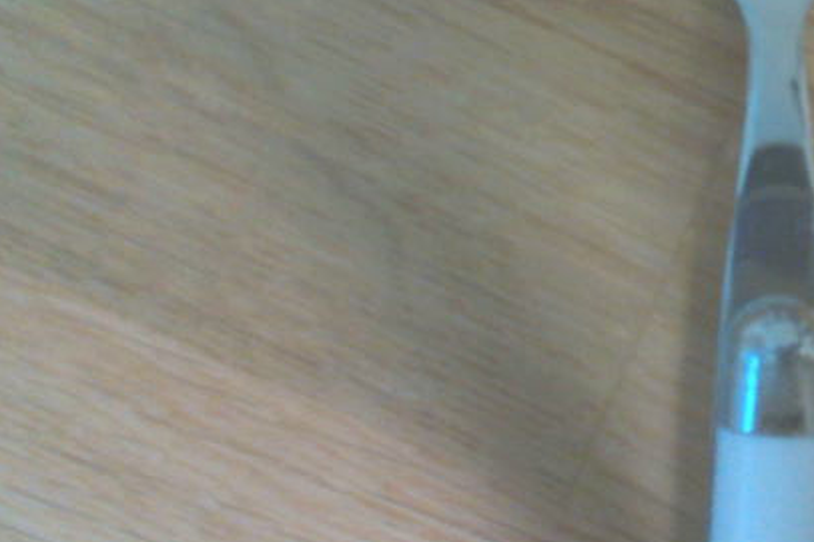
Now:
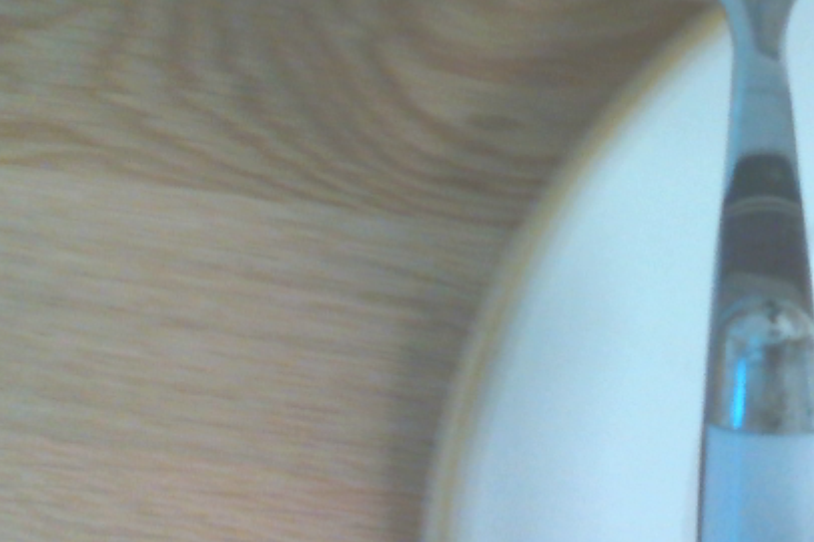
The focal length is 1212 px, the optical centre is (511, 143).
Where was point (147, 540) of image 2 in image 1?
out of view
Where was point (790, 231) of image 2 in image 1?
moved
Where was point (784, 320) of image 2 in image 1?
moved
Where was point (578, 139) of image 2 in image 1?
out of view
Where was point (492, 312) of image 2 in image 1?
out of view
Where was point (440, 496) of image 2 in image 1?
out of view
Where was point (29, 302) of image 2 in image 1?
out of view
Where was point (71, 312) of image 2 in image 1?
out of view
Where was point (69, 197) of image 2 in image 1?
out of view
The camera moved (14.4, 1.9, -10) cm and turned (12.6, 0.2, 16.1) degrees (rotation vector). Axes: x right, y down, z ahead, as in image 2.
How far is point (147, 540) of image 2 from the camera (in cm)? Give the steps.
Same point in image 1: out of view, so can't triangulate
Depth by eye ~ 22.4 cm
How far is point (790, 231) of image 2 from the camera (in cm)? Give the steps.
Same point in image 1: it moved, so can't triangulate
Depth by eye ~ 13.5 cm
